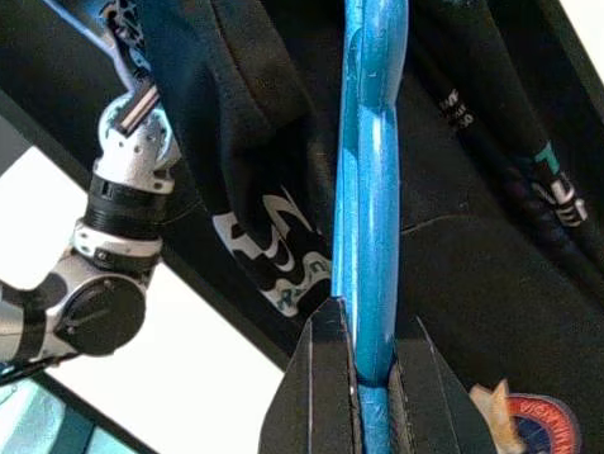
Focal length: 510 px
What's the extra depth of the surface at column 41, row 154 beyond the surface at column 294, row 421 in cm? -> 83.0
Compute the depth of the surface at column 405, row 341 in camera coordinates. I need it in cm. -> 8.5
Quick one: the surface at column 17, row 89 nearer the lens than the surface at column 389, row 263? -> no
